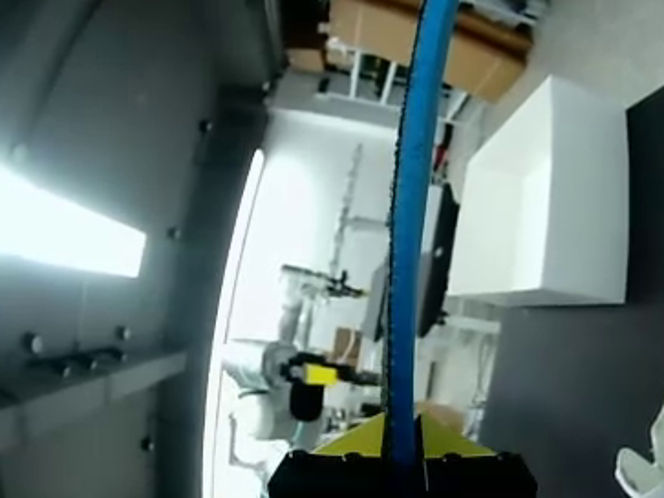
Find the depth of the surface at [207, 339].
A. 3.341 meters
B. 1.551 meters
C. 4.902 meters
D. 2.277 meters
C.

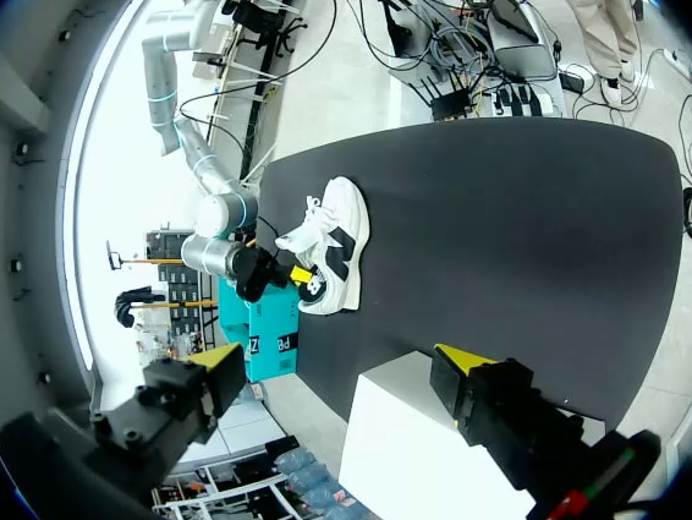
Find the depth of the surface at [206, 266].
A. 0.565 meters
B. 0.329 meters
A.

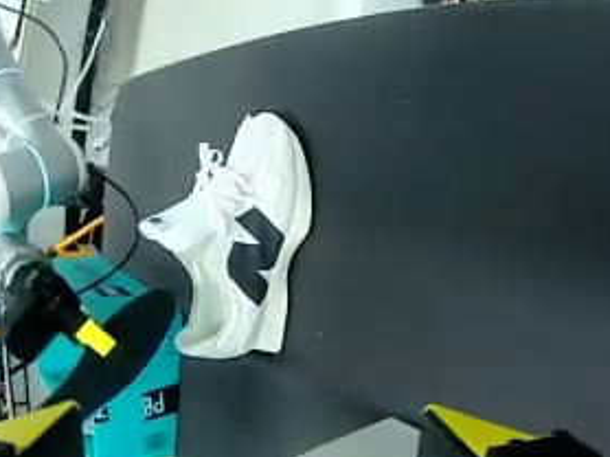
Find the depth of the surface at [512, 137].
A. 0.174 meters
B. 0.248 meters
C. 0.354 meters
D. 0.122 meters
C.

